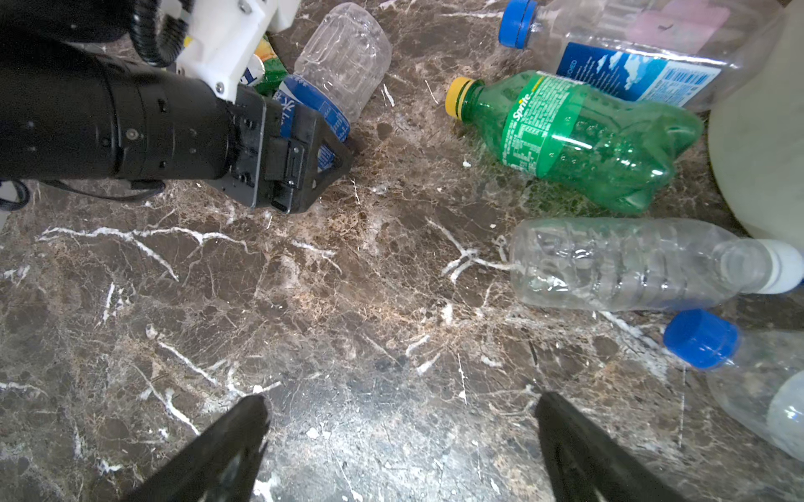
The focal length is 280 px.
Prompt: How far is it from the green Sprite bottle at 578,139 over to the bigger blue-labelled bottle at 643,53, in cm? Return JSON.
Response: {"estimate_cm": 7.7}

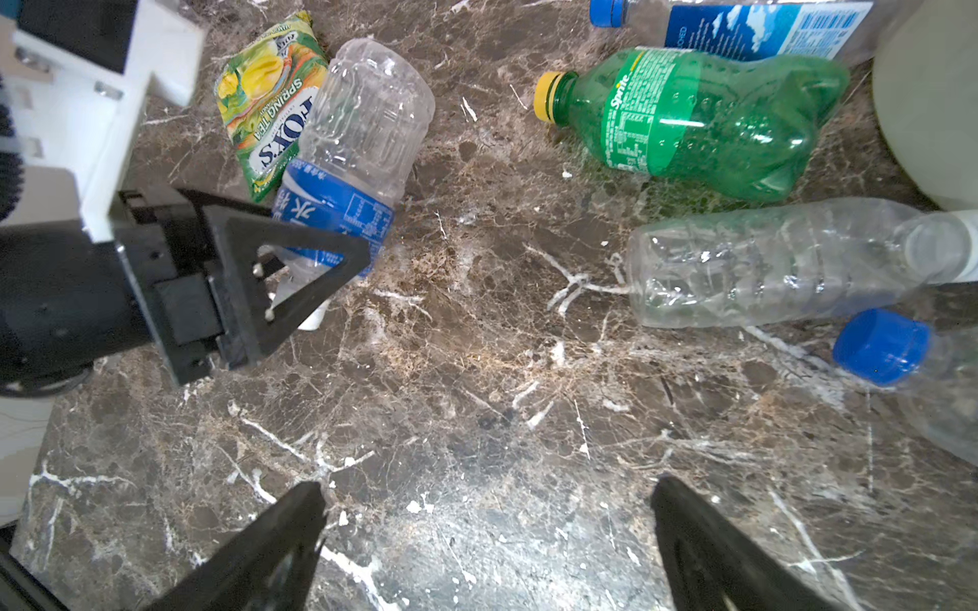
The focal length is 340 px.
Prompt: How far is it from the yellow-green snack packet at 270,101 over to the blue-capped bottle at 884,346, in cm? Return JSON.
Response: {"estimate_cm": 46.9}

